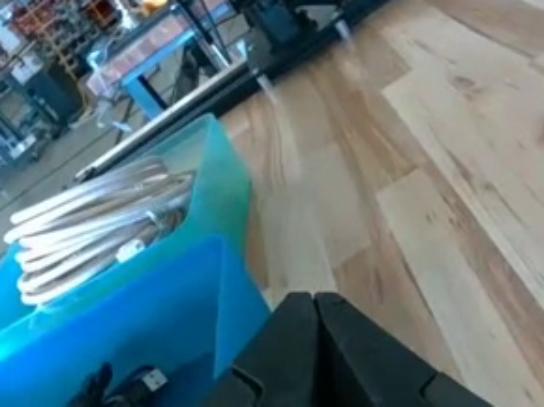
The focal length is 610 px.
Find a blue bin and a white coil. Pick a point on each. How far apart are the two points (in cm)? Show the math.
Blue bin: at (181, 319), depth ~ 38.6 cm
White coil: at (122, 209), depth ~ 45.6 cm
Difference across the image ~ 9.0 cm
Depth difference = 45.6 - 38.6 = 7.0 cm
Straight-line distance = sqrt(difference across the image**2 + depth difference**2) = sqrt(9.0**2 + 7.0**2) = 11.4 cm
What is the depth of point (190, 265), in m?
0.368
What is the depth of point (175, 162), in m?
0.561
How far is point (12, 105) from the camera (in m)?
5.192
